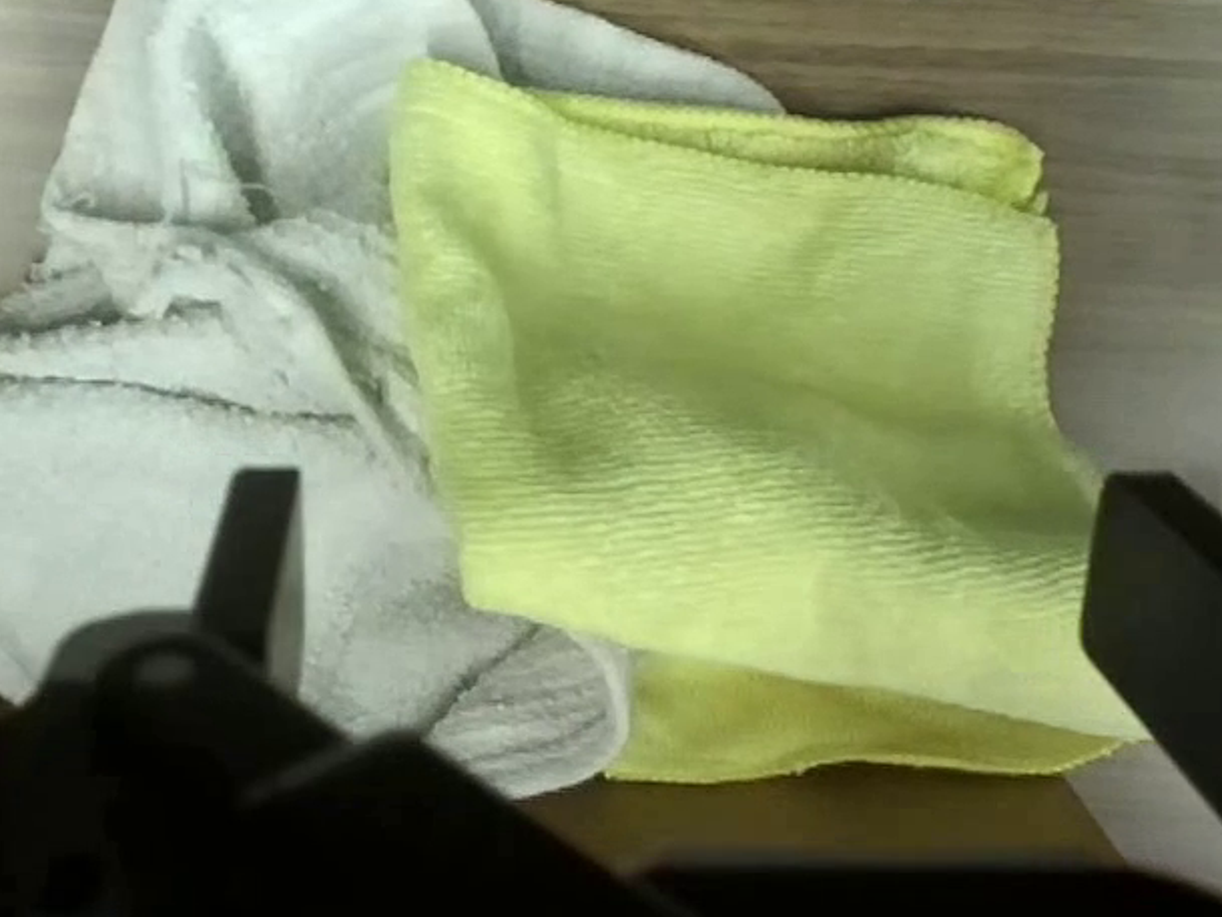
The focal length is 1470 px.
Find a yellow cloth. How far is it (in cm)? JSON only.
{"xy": [769, 488], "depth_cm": 25.4}
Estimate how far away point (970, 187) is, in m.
0.321
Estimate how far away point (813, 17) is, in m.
0.319
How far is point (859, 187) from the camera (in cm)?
31.0
